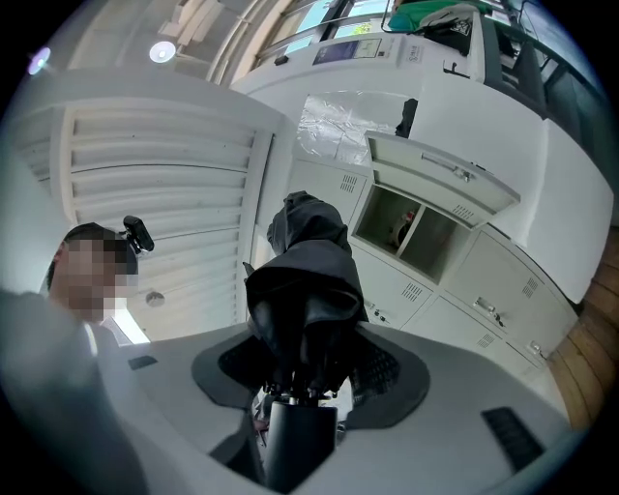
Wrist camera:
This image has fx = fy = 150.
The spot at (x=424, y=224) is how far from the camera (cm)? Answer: 72 cm
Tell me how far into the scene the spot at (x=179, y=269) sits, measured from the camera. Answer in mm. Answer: 1406 mm
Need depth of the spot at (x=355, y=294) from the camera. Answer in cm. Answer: 9 cm
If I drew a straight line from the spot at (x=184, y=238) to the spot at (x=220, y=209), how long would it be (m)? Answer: 0.52 m
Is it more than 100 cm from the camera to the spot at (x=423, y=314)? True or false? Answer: false
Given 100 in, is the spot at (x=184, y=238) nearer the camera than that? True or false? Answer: true
